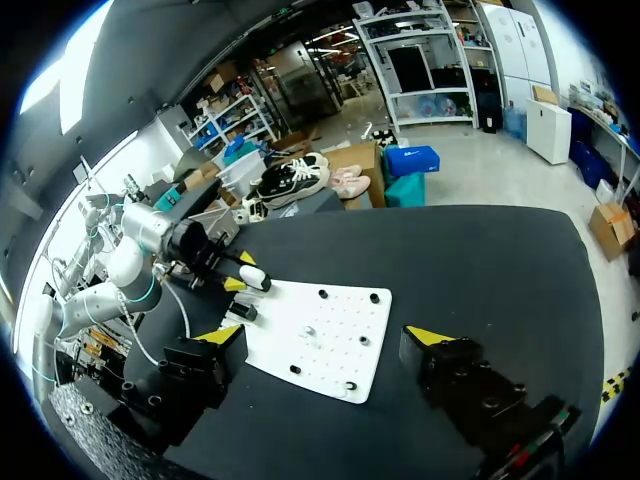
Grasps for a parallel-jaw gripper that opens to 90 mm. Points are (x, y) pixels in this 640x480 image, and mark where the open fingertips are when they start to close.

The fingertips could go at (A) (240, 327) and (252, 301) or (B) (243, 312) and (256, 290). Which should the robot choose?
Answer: A

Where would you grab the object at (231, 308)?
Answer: [[240, 327], [253, 301]]

